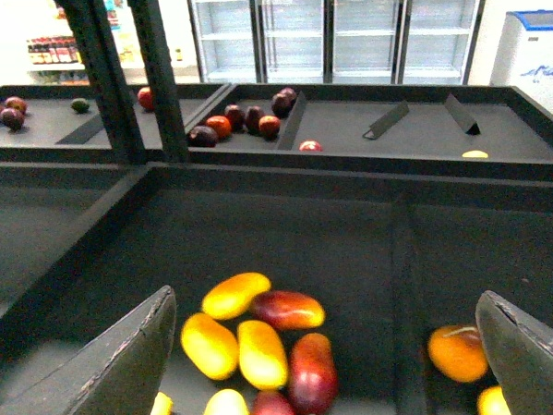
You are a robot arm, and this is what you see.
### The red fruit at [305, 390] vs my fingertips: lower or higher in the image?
lower

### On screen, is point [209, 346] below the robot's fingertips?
yes

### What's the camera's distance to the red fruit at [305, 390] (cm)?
46.9 cm

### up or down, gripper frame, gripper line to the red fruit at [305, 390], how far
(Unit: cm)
down: 35.4 cm

